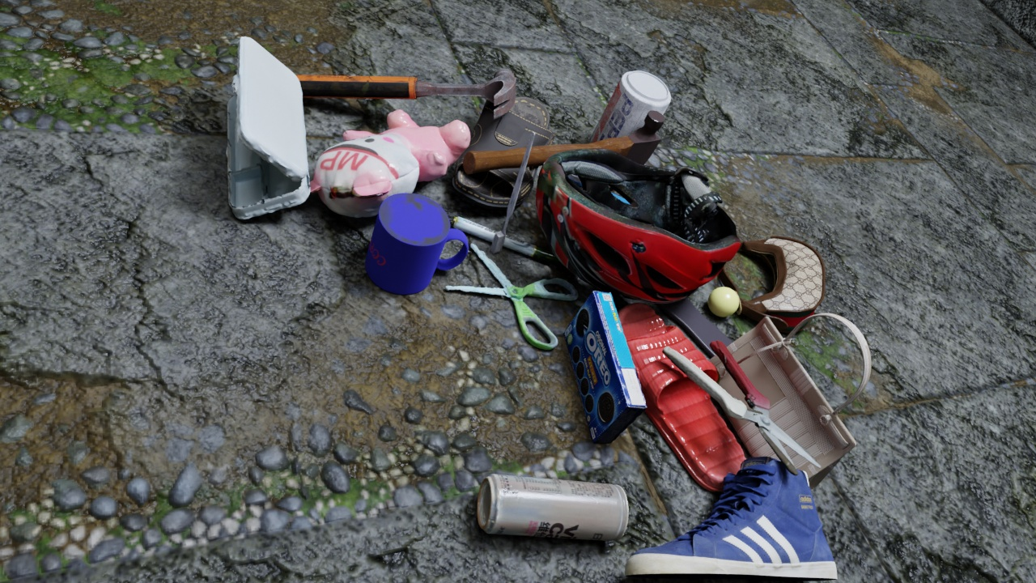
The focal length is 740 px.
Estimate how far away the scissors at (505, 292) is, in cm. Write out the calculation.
Edge pixels: (447, 285), (553, 349)
True span across the view ≈ 14.9 cm
Apparent span = √((553 - 447)² + (349 - 285)²) = 124 px
Depth = focal length × true span / apparent span = 740 × 14.9 / 124 = 88.9 cm
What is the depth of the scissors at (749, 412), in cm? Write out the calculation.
Edge pixels: (664, 348), (797, 472)
True span across the view ≈ 19.7 cm
Apparent span = √((797 - 664)² + (472 - 348)²) = 182 px
Depth = focal length × true span / apparent span = 740 × 19.7 / 182 = 80.1 cm
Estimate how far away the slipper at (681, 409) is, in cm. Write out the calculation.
Edge pixels: (647, 305), (710, 491)
True span across the view ≈ 22.6 cm
Apparent span = √((710 - 647)² + (491 - 305)²) = 196 px
Depth = focal length × true span / apparent span = 740 × 22.6 / 196 = 85.3 cm
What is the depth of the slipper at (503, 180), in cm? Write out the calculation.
Edge pixels: (530, 98), (482, 205)
True span across the view ≈ 16.2 cm
Apparent span = √((530 - 482)² + (205 - 98)²) = 117 px
Depth = focal length × true span / apparent span = 740 × 16.2 / 117 = 102.5 cm
